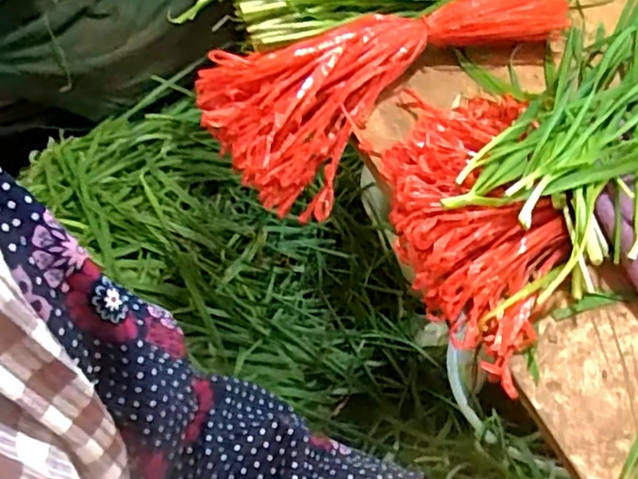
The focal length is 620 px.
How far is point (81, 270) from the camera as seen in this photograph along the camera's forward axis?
0.28 m

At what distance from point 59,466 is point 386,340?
722mm

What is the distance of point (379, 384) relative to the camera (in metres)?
0.90

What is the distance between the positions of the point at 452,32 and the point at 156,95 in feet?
1.92

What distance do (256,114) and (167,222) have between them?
0.31m

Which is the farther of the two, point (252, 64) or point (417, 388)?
point (417, 388)

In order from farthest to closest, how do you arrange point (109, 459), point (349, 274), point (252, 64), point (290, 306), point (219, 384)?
point (349, 274) > point (290, 306) > point (252, 64) > point (219, 384) > point (109, 459)

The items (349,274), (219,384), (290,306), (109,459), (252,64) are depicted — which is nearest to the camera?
(109,459)

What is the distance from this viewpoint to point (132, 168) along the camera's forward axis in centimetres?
86.4

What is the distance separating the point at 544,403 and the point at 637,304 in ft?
0.33

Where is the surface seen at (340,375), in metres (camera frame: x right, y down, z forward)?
(0.030, 0.180, 0.834)

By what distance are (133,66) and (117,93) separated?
0.07 m

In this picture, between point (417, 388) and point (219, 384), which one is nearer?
point (219, 384)

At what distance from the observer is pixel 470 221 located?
41.5 centimetres

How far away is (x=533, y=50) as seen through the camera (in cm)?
57.3

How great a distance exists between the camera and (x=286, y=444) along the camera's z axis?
0.34 metres

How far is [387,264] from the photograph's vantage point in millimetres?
993

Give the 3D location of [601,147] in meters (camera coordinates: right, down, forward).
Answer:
(0.202, -0.065, 0.423)

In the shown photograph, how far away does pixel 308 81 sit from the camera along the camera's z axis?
53.6 cm

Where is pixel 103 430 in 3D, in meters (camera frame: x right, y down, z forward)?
(-0.084, 0.075, 0.261)

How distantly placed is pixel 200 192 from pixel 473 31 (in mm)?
476

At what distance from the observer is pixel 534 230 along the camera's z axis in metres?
0.42

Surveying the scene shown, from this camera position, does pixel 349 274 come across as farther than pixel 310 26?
Yes
